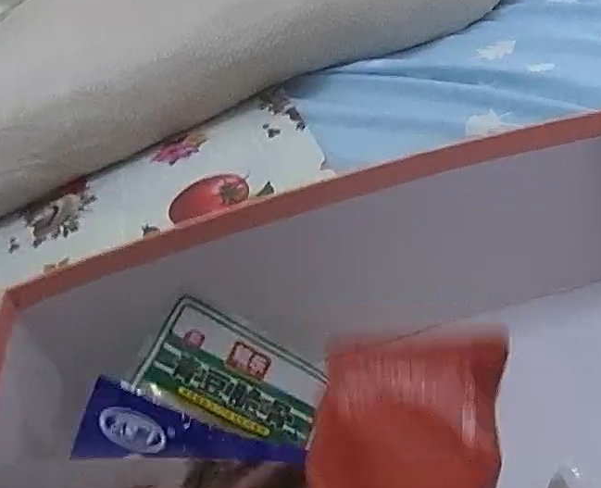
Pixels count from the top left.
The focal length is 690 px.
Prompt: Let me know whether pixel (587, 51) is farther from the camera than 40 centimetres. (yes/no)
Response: yes

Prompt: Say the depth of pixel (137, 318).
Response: ~35.8 centimetres

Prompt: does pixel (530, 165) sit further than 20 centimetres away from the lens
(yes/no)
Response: yes

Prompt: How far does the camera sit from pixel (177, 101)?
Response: ~62.9 centimetres

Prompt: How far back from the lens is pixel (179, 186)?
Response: ~57.9 centimetres

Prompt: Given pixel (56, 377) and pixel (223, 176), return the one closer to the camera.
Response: pixel (56, 377)

